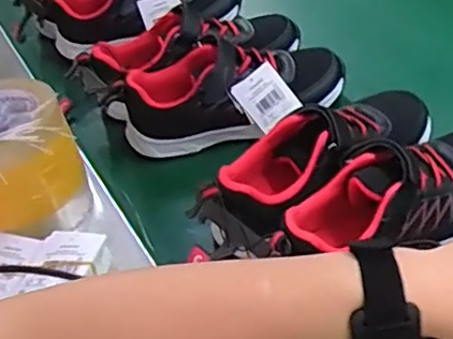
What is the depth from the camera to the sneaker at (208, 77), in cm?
68.0
